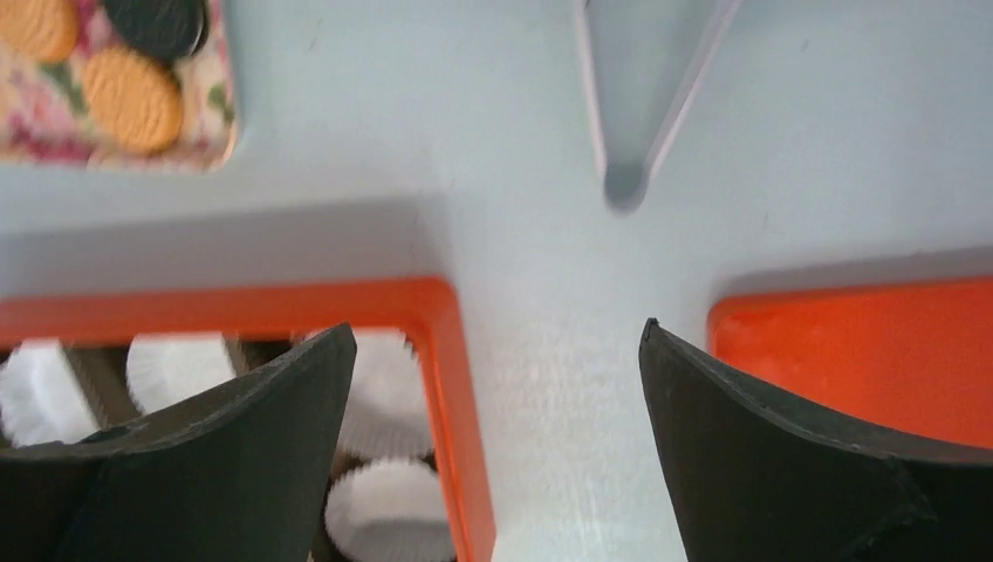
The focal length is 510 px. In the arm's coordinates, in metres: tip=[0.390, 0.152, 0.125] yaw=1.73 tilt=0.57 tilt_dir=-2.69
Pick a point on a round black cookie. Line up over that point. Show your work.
Round black cookie: at (159, 26)
Going straight down, the gripper lands at: (537, 237)
Error right in the image ≈ -0.174 m
Error up in the image ≈ 0.098 m
Image right, in the arm's axes = (cos(yaw), sin(yaw)) = (cos(1.73), sin(1.73)) = (-0.159, 0.987)
Image up, in the arm's axes = (-sin(yaw), cos(yaw)) = (-0.987, -0.159)
Move = error right × image right + error up × image up = -0.174 × (-0.159, 0.987) + 0.098 × (-0.987, -0.159) = (-0.069, -0.187) m
Goal = tip + move = (0.390, 0.152) + (-0.069, -0.187) = (0.321, -0.035) m
Length of the move = √((-0.069)² + (-0.187)²) = 0.199 m
Lined up already (within 0.02 m)? 0.199 ≥ 0.02, so no
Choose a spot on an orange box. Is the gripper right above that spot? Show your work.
Orange box: at (411, 305)
Going straight down, the gripper lands at: (537, 237)
Error right in the image ≈ -0.054 m
Error up in the image ≈ -0.026 m
Image right, in the arm's axes = (cos(yaw), sin(yaw)) = (cos(1.73), sin(1.73)) = (-0.159, 0.987)
Image up, in the arm's axes = (-sin(yaw), cos(yaw)) = (-0.987, -0.159)
Move = error right × image right + error up × image up = -0.054 × (-0.159, 0.987) + (-0.026) × (-0.987, -0.159) = (0.034, -0.049) m
Goal = tip + move = (0.390, 0.152) + (0.034, -0.049) = (0.424, 0.103) m
Length of the move = √(0.034² + (-0.049)²) = 0.060 m
Lined up (within 0.02 m)? 0.060 ≥ 0.02, so no
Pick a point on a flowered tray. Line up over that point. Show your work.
Flowered tray: at (49, 131)
Going straight down, the gripper lands at: (537, 237)
Error right in the image ≈ -0.269 m
Error up in the image ≈ 0.049 m
Image right, in the arm's axes = (cos(yaw), sin(yaw)) = (cos(1.73), sin(1.73)) = (-0.159, 0.987)
Image up, in the arm's axes = (-sin(yaw), cos(yaw)) = (-0.987, -0.159)
Move = error right × image right + error up × image up = -0.269 × (-0.159, 0.987) + 0.049 × (-0.987, -0.159) = (-0.006, -0.273) m
Goal = tip + move = (0.390, 0.152) + (-0.006, -0.273) = (0.384, -0.121) m
Length of the move = √((-0.006)² + (-0.273)²) = 0.273 m
Lined up already (within 0.02 m)? 0.273 ≥ 0.02, so no
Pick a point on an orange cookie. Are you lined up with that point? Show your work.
Orange cookie: at (132, 94)
Going straight down, the gripper lands at: (537, 237)
Error right in the image ≈ -0.199 m
Error up in the image ≈ 0.068 m
Image right, in the arm's axes = (cos(yaw), sin(yaw)) = (cos(1.73), sin(1.73)) = (-0.159, 0.987)
Image up, in the arm's axes = (-sin(yaw), cos(yaw)) = (-0.987, -0.159)
Move = error right × image right + error up × image up = -0.199 × (-0.159, 0.987) + 0.068 × (-0.987, -0.159) = (-0.035, -0.207) m
Goal = tip + move = (0.390, 0.152) + (-0.035, -0.207) = (0.355, -0.055) m
Length of the move = √((-0.035)² + (-0.207)²) = 0.210 m
Lined up (within 0.02 m)? 0.210 ≥ 0.02, so no
